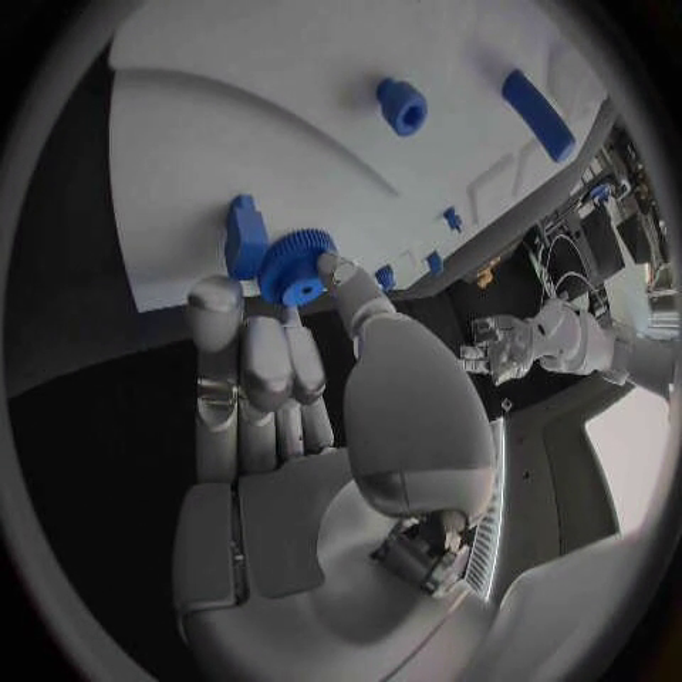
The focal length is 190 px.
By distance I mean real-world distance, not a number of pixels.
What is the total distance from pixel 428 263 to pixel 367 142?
21.8cm

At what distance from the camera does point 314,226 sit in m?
0.115

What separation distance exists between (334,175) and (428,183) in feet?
0.255

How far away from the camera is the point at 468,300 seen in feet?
7.347

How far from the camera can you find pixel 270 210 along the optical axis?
0.290 ft

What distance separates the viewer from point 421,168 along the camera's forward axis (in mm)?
97

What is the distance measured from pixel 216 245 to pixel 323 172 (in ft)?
0.209

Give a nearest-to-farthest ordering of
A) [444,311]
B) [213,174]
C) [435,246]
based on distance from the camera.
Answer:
[213,174], [435,246], [444,311]

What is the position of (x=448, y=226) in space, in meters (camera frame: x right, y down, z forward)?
(0.133, -0.107, 0.189)

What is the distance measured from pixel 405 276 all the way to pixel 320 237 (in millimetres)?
208

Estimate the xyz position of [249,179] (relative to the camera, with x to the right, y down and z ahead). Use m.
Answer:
(-0.037, -0.056, 0.068)

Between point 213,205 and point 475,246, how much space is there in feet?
1.508

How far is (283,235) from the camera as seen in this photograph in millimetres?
109

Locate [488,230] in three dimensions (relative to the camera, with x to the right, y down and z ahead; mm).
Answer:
(296, -169, 280)

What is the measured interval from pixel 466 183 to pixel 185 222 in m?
0.205

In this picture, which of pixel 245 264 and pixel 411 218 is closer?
pixel 245 264

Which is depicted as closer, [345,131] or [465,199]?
[345,131]

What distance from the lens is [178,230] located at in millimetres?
67

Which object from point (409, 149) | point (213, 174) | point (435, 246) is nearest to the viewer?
point (213, 174)

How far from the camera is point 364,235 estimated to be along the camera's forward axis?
145mm

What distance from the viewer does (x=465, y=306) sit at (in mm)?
2269

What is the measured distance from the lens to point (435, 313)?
1.728 m

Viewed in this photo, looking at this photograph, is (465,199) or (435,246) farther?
(435,246)
